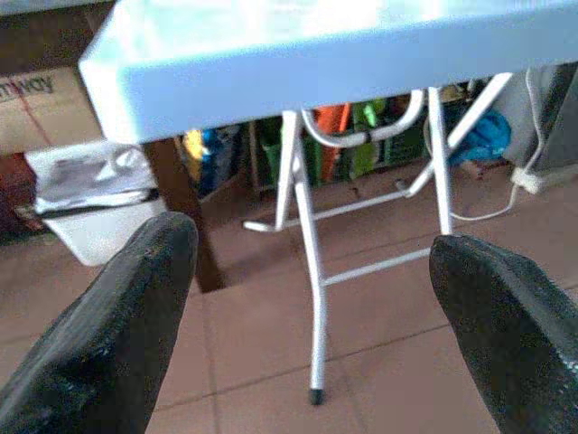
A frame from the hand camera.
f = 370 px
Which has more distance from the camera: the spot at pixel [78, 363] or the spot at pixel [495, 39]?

spot at pixel [495, 39]

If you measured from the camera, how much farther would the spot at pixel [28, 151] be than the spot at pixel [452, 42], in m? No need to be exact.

0.85

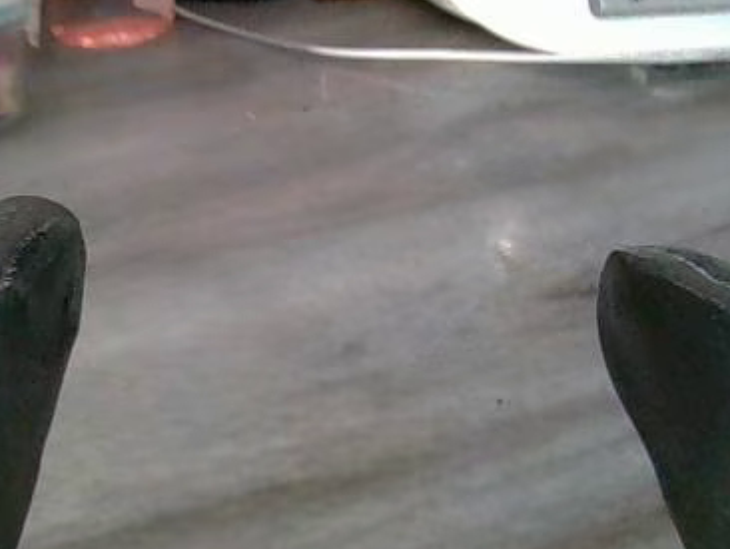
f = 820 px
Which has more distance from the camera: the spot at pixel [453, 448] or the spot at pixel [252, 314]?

spot at pixel [252, 314]

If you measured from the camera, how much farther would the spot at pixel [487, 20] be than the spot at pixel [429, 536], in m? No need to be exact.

0.21

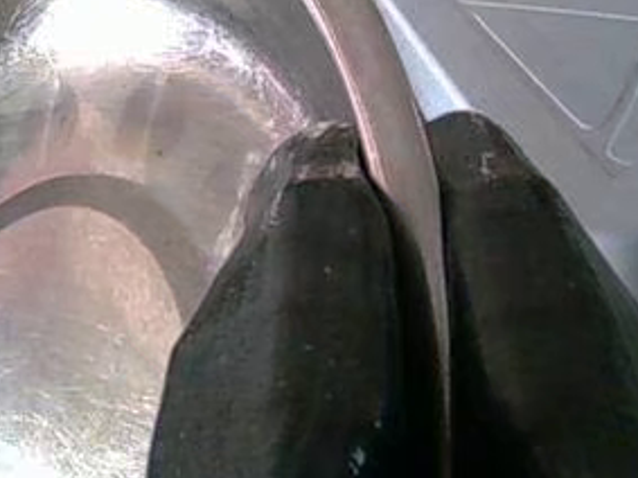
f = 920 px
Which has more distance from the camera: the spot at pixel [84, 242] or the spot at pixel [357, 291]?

spot at pixel [84, 242]

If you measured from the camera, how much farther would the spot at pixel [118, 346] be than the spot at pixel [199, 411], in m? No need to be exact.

0.08

